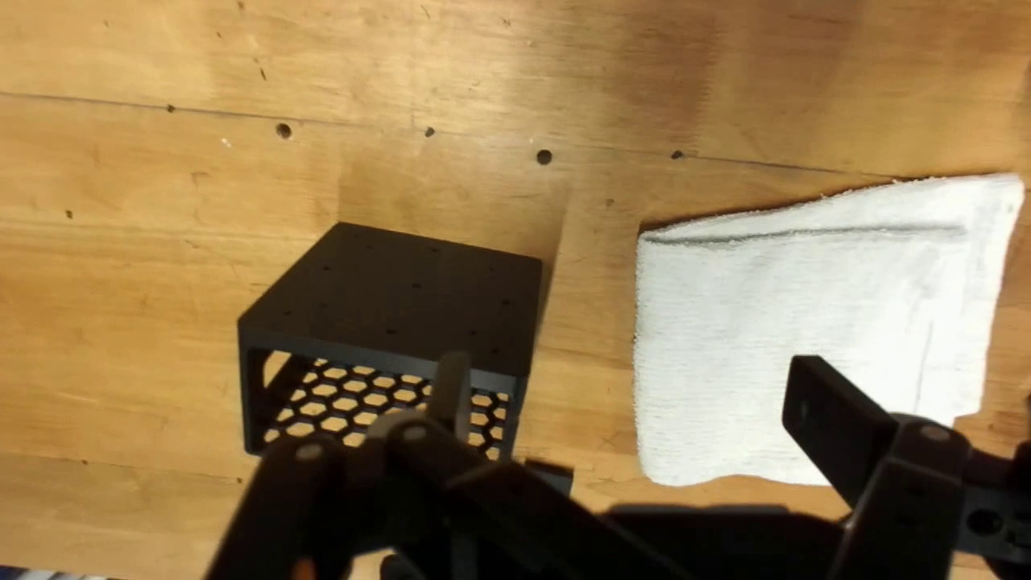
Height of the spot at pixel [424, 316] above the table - 98 millimetres
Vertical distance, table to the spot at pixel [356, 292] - 87 millimetres
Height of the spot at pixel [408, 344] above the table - 125 millimetres
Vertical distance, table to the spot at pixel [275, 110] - 0 millimetres
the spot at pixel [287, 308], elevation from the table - 114 millimetres
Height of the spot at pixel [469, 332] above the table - 104 millimetres
